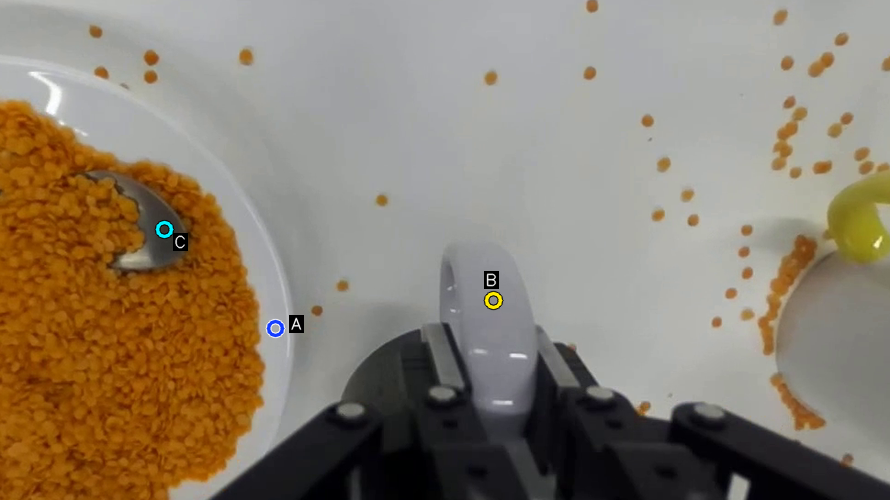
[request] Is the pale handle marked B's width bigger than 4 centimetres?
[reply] No.
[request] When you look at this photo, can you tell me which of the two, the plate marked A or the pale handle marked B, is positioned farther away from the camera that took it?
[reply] Of the two, the plate marked A and the pale handle marked B, the farther is the plate.
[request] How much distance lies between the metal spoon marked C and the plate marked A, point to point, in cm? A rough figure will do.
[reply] The Euclidean distance from the metal spoon marked C to the plate marked A measures 5 centimetres.
